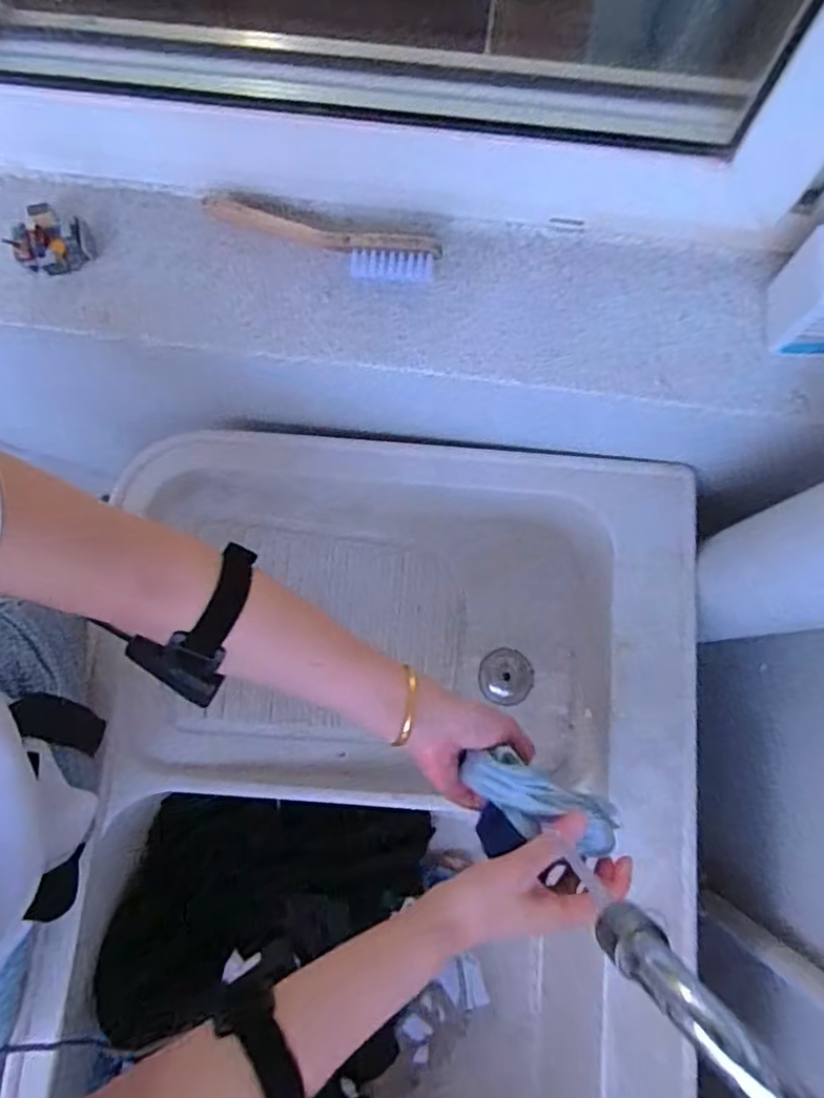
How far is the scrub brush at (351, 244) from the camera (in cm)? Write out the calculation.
Edges: (206, 211), (439, 259)
Actual span parallel to the image plane ≈ 19.9 cm
Apparent span = √((439 - 206)² + (259 - 211)²) = 238 px
Focal length ≈ 640 px
Depth = focal length × actual span / apparent span = 640 × 19.9 / 238 = 53.5 cm
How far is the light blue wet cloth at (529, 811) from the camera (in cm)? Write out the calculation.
Edges: (460, 765), (615, 845)
Actual span parallel to the image plane ≈ 12.8 cm
Apparent span = √((615 - 460)² + (845 - 765)²) = 174 px
Depth = focal length × actual span / apparent span = 640 × 12.8 / 174 = 47.1 cm
